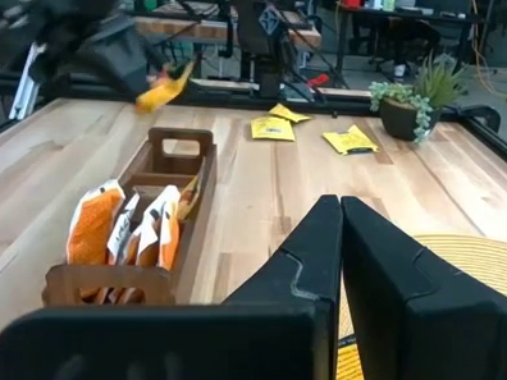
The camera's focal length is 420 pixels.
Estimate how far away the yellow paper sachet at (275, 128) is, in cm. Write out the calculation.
Actual span ≈ 6.4 cm
Edge pixels: (251, 127), (292, 129)
Span in the image = √((292 − 251)² + (129 − 127)²) = 41 px
Depth = focal length × actual span ÷ span in the image = 420 × 6.4 ÷ 41 = 65.6 cm
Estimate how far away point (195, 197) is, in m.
0.35
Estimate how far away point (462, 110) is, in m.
0.78
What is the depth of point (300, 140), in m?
0.64
